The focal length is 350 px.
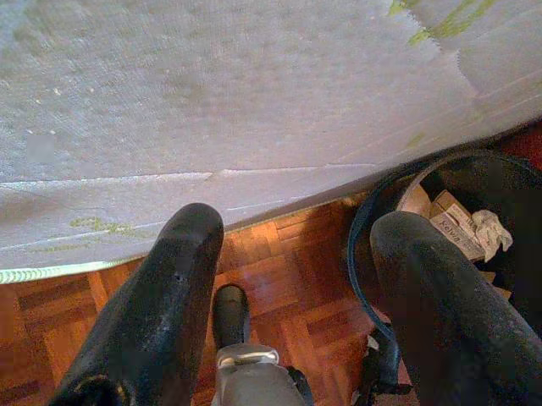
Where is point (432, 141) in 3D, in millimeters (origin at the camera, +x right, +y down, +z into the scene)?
(156, -60, 340)

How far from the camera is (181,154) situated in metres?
0.151

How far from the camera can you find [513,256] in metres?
0.541

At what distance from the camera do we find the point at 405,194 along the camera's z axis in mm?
447

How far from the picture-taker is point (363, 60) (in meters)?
0.116

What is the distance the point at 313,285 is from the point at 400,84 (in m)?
0.566

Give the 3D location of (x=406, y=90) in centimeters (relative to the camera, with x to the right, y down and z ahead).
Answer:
(6.2, -5.2, 16.0)

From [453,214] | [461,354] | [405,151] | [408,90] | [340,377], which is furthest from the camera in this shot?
[340,377]

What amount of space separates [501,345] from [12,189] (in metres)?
0.162

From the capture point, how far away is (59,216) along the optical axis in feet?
0.622

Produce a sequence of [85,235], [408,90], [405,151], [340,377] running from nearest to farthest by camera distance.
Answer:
1. [408,90]
2. [85,235]
3. [405,151]
4. [340,377]

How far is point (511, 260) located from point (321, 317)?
0.338m

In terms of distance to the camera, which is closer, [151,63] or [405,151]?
[151,63]

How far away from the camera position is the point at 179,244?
7.7cm

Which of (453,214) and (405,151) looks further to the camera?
(453,214)

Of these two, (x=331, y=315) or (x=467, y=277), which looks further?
(x=331, y=315)

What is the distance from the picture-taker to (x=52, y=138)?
0.344 ft

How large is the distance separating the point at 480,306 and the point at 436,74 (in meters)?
0.120

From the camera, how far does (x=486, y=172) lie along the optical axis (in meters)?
0.510

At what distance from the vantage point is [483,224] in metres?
0.556

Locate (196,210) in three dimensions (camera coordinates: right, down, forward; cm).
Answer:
(-2.5, 0.2, 11.1)

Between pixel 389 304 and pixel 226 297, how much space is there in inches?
22.44
